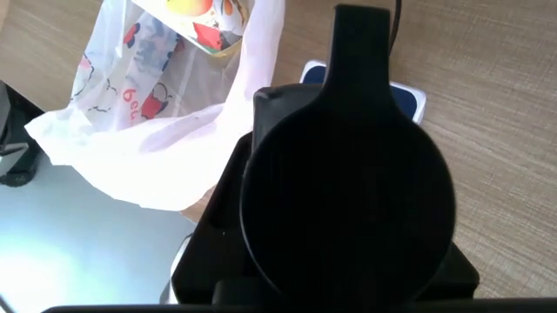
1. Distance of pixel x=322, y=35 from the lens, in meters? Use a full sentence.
From the lens, pixel x=322, y=35 is about 0.294 meters away.
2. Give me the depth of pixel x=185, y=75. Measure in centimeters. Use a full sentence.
Relative to the camera, pixel x=185, y=75 sits at a depth of 36.3 centimeters.
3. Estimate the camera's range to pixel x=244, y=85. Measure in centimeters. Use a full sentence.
The depth of pixel x=244, y=85 is 23.8 centimeters.
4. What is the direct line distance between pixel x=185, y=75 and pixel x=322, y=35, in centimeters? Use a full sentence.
Measured point to point, pixel x=185, y=75 and pixel x=322, y=35 are 18.0 centimeters apart.
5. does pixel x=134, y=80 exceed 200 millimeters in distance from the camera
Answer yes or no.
Yes.
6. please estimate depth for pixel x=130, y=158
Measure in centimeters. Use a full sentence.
In camera coordinates, pixel x=130, y=158 has a depth of 27.1 centimeters.
